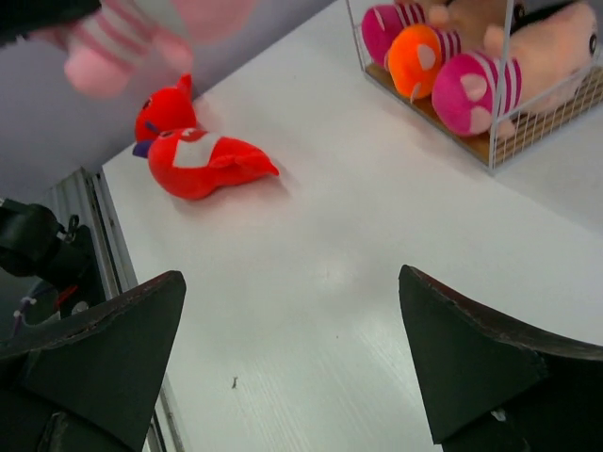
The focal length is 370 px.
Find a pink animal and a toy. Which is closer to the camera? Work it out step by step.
Pink animal: pixel (107, 44), depth ~ 26.5 cm
Toy: pixel (193, 162), depth ~ 52.2 cm
Depths: 26.5 < 52.2
Answer: pink animal
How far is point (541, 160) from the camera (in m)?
0.420
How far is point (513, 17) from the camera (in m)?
0.417
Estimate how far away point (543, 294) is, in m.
0.344
